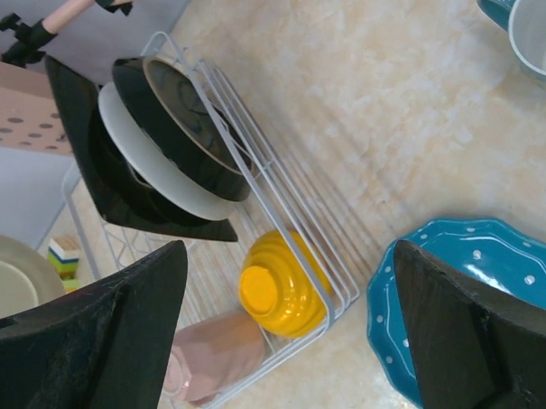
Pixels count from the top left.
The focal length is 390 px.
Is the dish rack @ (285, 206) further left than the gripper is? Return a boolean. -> True
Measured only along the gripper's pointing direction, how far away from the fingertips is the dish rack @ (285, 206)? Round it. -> 0.22 m.
